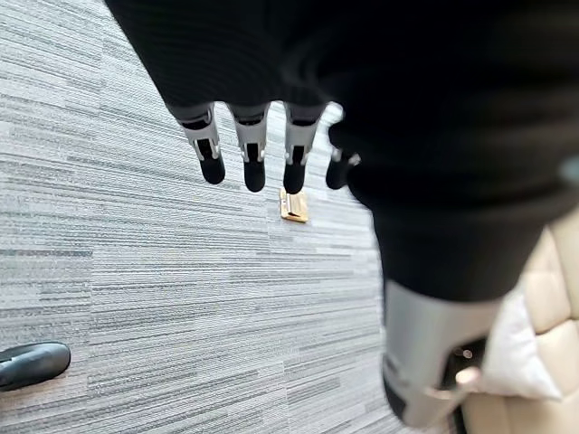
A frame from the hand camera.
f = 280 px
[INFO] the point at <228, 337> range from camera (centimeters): 69.9
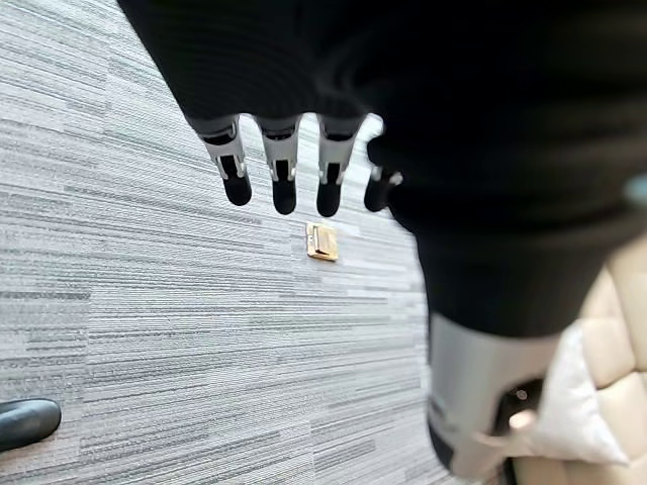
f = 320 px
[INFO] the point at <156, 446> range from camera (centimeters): 56.5
